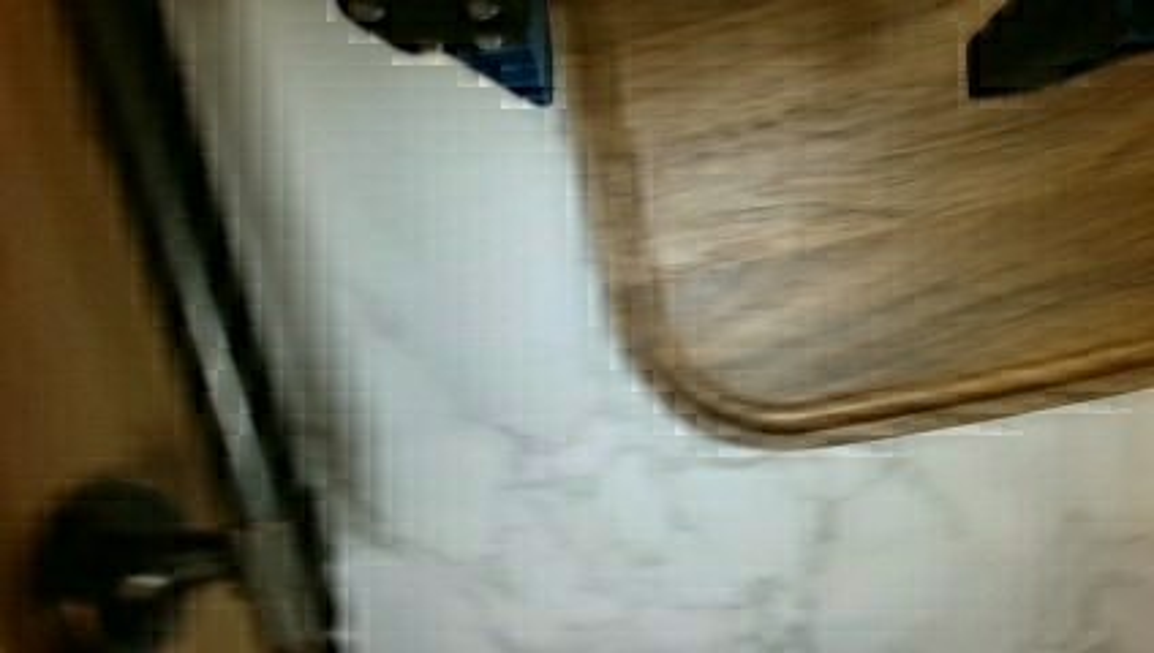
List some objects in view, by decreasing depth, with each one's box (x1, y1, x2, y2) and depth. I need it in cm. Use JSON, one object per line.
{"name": "wooden tray", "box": [561, 0, 1154, 446], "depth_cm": 25.4}
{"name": "black metal rod", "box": [57, 0, 332, 650], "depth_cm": 18.2}

